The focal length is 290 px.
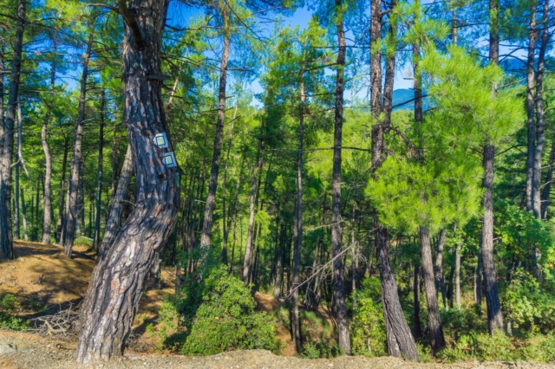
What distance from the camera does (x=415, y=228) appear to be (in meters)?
3.97

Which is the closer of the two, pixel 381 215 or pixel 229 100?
pixel 381 215

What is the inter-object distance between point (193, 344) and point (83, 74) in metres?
9.49

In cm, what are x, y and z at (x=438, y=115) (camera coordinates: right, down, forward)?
(216, -93, 387)

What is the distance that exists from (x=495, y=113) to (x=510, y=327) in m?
9.71

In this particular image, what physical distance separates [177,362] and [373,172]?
152 inches

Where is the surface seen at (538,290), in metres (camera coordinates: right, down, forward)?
(7.34, 2.98, 8.07)

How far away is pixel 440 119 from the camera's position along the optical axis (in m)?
3.88

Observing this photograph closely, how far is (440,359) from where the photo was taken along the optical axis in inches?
277

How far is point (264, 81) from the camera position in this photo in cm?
1215

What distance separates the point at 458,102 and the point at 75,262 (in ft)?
40.9

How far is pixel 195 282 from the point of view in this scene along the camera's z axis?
5.50 meters

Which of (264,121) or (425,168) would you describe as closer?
(425,168)

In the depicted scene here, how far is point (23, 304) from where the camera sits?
284 inches

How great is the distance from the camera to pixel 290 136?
13.6 meters

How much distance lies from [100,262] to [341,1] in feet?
27.1

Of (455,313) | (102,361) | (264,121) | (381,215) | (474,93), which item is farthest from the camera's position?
(264,121)

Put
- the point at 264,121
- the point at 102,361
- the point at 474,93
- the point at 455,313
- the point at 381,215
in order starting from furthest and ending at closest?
the point at 264,121 → the point at 455,313 → the point at 381,215 → the point at 474,93 → the point at 102,361

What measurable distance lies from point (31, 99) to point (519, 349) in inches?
663

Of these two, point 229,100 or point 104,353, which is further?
point 229,100

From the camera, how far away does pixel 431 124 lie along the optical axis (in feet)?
13.1

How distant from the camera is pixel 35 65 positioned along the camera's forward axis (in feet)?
34.1

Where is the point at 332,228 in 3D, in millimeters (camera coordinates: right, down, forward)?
(1405, 1118, 7336)
